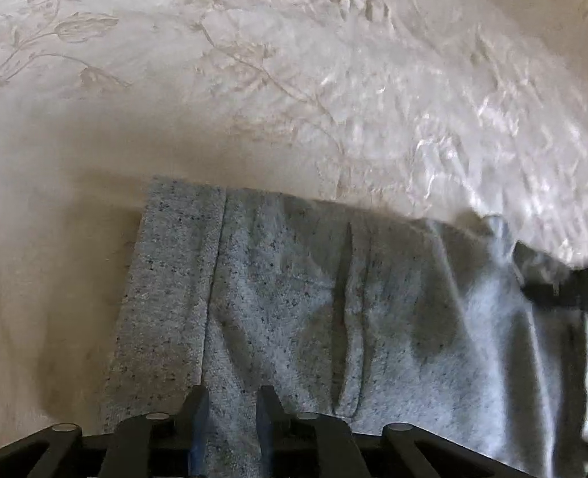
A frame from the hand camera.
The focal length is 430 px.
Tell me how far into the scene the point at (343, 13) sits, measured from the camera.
407 millimeters

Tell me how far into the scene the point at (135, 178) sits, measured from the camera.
207 millimeters

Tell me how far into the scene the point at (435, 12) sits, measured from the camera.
521 millimeters

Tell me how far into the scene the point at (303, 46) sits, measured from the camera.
340 millimeters

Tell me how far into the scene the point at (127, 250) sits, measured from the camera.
182 millimeters

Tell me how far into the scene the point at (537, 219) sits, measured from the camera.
337 millimeters

